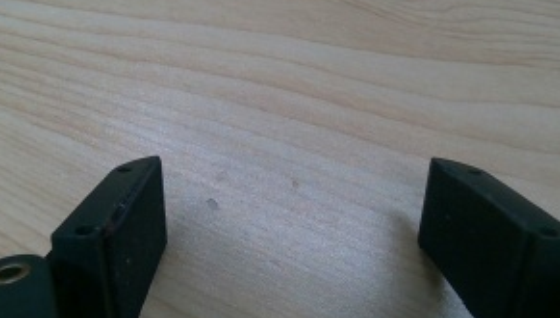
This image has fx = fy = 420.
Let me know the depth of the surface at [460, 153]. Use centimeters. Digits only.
11.9

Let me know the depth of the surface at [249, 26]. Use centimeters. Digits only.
14.1

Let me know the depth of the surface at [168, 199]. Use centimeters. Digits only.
10.8

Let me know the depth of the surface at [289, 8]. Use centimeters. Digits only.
14.6

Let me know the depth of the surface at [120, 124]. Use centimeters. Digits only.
11.9

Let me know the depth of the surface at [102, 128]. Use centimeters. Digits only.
11.8

